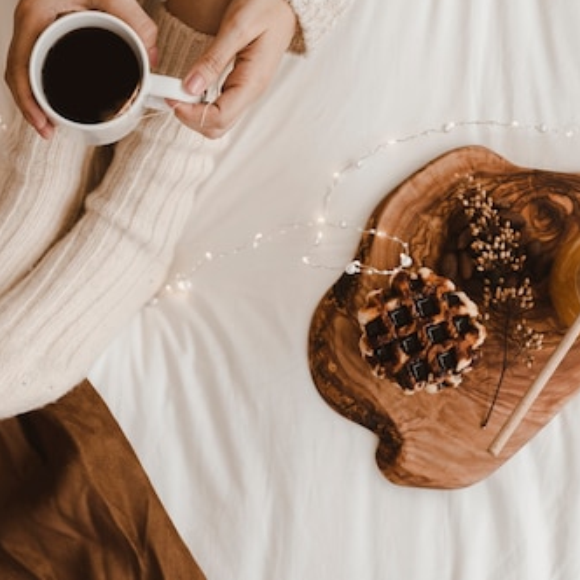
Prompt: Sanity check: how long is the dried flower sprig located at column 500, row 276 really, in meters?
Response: That's around 0.185 m.

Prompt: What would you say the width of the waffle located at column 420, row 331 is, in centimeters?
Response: Somewhere near 9.0 cm.

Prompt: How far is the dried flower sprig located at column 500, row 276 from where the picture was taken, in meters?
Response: That's 0.812 m.

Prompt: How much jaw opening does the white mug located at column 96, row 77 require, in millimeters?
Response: I'd say 72 mm.

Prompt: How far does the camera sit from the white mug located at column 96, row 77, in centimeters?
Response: Approximately 68.3 cm.

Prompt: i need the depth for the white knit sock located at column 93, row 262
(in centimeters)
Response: Somewhere near 83.8 cm.

